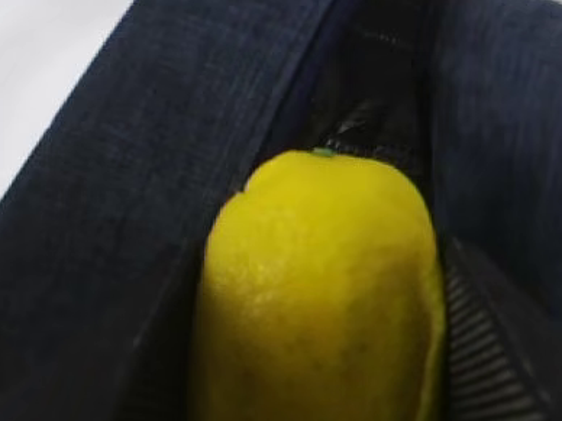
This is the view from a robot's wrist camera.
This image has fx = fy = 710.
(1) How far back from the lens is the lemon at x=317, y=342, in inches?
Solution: Its depth is about 3.9 in.
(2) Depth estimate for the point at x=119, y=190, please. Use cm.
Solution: Roughly 15.3 cm from the viewpoint.
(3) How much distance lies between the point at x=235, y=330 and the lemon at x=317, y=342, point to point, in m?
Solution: About 0.012 m apart.
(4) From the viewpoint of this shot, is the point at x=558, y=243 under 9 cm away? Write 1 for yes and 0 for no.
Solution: 0
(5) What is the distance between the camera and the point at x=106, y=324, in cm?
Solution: Somewhere near 9.4 cm.
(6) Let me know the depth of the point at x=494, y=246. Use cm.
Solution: Depth: 15.4 cm.
